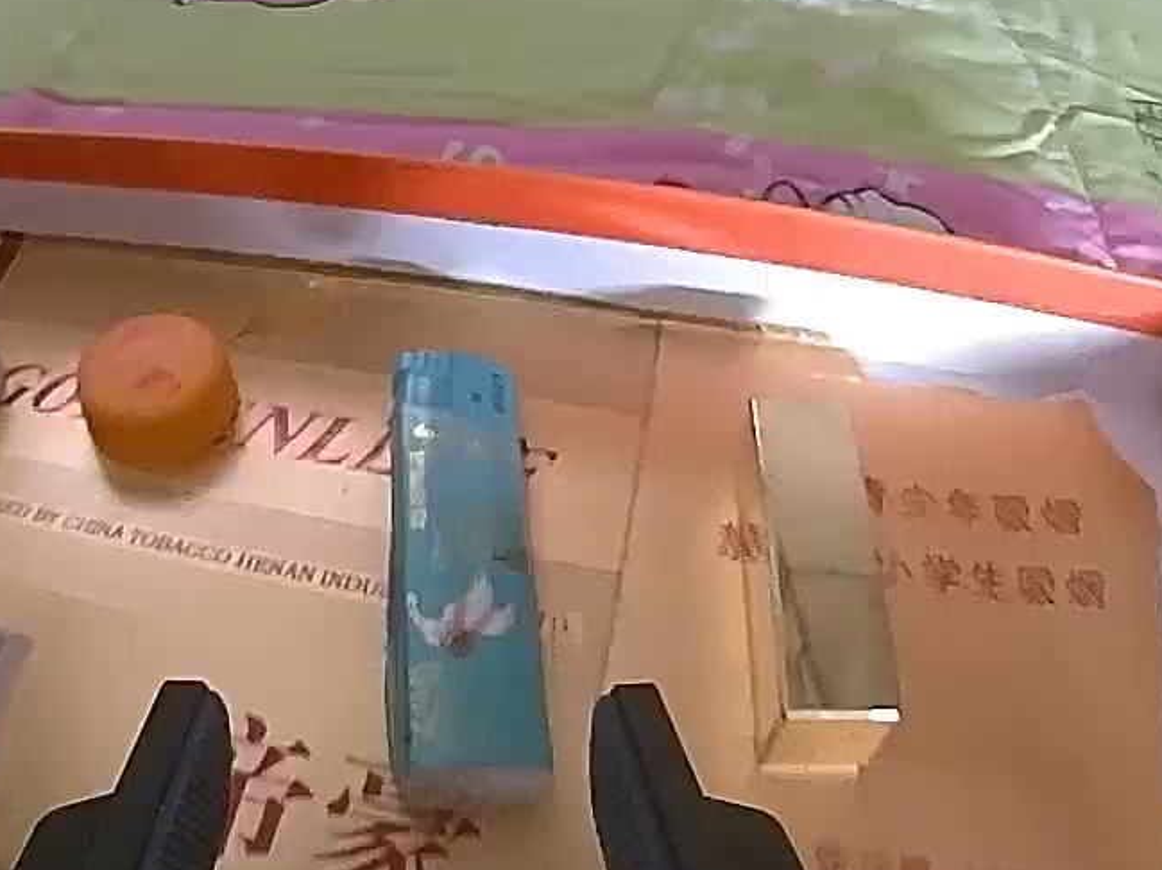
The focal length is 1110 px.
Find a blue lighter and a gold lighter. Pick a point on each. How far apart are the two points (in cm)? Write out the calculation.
Blue lighter: at (468, 575), depth ≈ 16.8 cm
Gold lighter: at (820, 589), depth ≈ 15.6 cm
Gap in the image plane ≈ 5.2 cm
Depth gap = 16.8 - 15.6 = 1.2 cm
Straight-line distance = √(gap in the image plane² + depth gap²) = √(5.2² + 1.2²) = 5.3 cm
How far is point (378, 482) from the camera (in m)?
0.20
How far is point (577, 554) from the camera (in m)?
0.18
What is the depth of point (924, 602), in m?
0.17
